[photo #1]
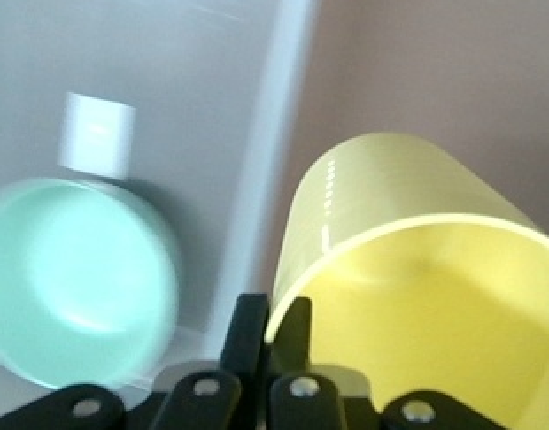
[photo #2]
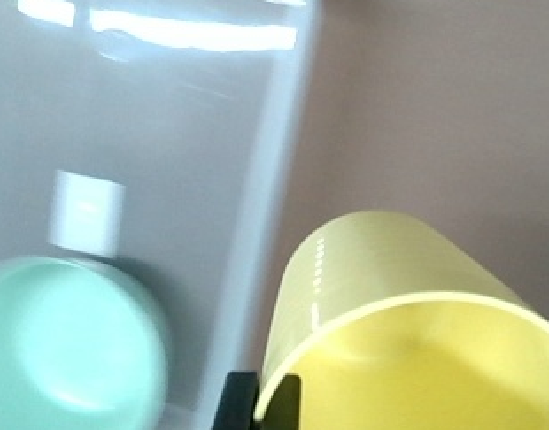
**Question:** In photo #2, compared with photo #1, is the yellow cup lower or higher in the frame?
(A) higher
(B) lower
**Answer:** (B)

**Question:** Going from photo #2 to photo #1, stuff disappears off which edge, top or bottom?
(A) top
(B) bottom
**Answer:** (A)

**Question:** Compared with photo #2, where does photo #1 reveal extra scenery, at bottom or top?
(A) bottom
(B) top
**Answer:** (A)

